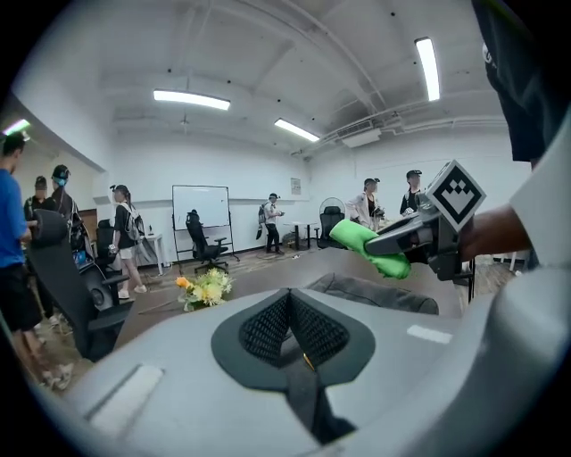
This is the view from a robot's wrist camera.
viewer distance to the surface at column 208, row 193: 2.61 m
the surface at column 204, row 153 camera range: 2.66 m
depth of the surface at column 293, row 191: 4.40 m
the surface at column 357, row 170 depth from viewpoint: 3.43 m
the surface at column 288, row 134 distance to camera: 3.30 m
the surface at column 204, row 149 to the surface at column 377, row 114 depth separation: 0.76 m
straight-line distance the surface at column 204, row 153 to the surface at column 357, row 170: 4.01 m
